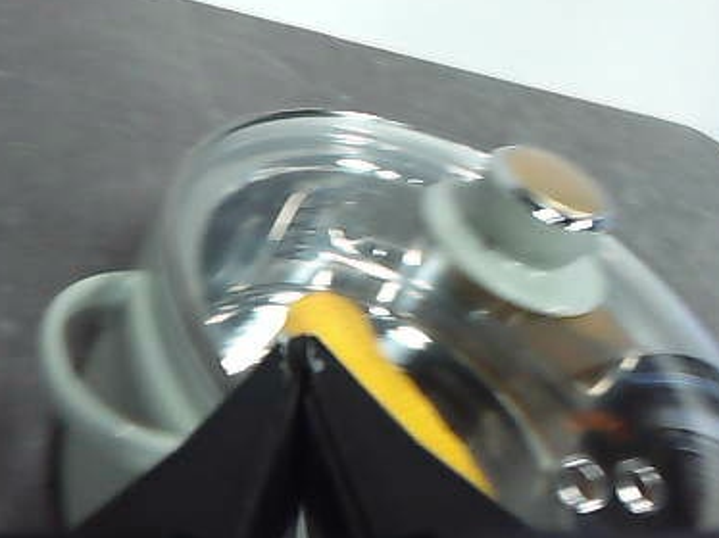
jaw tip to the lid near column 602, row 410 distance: 25.9 cm
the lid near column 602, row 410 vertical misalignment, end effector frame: down 13.5 cm
